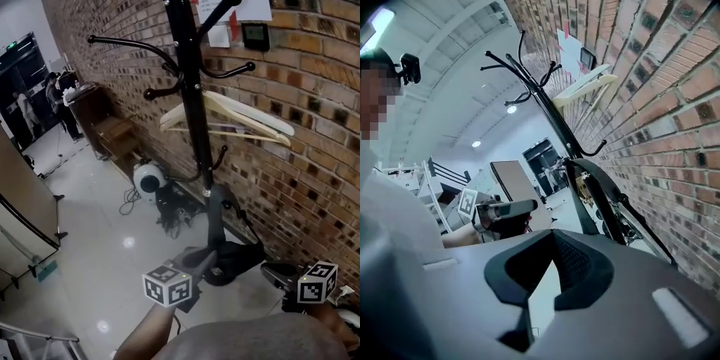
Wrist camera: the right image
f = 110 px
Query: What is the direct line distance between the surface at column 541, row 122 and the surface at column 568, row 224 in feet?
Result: 17.7 ft.
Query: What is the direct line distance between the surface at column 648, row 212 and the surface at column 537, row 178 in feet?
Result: 18.3 ft.
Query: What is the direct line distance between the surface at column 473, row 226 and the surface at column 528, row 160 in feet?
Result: 19.6 ft.
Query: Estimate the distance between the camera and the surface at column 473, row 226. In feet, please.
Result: 0.7 ft.
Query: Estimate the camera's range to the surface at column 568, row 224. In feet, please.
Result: 6.8 ft.
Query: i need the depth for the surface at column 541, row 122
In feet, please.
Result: 17.9 ft.
